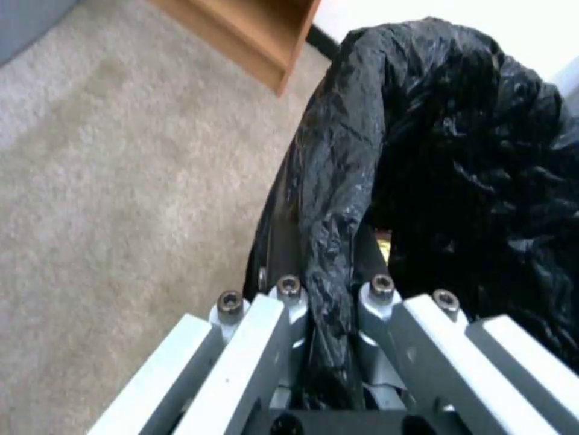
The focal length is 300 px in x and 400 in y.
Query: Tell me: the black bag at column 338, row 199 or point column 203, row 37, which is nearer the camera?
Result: the black bag at column 338, row 199
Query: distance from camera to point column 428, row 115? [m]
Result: 0.174 m
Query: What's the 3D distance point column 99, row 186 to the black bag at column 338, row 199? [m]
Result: 0.423 m
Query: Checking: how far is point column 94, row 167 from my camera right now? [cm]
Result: 42.2 cm
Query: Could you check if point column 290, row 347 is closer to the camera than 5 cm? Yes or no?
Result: no
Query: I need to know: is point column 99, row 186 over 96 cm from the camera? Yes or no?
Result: no
